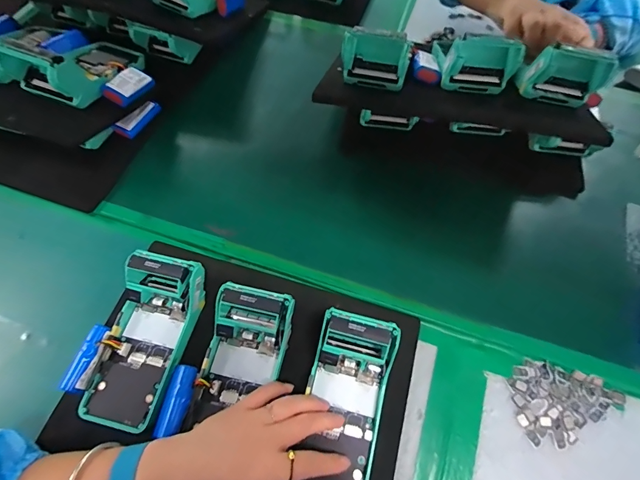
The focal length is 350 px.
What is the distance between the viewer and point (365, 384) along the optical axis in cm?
36.9

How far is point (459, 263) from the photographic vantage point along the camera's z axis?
485mm

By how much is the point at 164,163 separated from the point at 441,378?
0.471 metres

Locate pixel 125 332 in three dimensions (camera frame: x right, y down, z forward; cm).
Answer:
(-21.5, 10.2, 38.9)

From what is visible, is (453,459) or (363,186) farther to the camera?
(363,186)

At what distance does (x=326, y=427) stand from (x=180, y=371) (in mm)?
154

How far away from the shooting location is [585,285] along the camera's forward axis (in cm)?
44.3

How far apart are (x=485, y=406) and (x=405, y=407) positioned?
0.091 meters

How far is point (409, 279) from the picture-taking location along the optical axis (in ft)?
1.625

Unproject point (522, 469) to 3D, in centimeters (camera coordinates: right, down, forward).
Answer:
(20.7, 23.4, 36.0)

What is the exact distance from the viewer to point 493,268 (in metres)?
0.474

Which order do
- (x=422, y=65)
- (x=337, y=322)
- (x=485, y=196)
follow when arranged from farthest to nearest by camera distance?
(x=485, y=196) → (x=422, y=65) → (x=337, y=322)

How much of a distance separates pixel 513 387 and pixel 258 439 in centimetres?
28.2

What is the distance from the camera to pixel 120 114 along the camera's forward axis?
463mm

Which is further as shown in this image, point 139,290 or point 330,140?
point 330,140

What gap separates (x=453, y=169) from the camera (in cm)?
52.1

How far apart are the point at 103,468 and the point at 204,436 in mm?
84

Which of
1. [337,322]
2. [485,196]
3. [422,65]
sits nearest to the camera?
[337,322]

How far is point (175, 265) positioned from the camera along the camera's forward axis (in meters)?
0.367

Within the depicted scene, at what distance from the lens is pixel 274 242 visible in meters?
0.509

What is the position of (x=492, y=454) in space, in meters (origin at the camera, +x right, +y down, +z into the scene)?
(0.177, 0.220, 0.361)

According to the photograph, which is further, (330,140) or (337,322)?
(330,140)

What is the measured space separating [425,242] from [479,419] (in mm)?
228
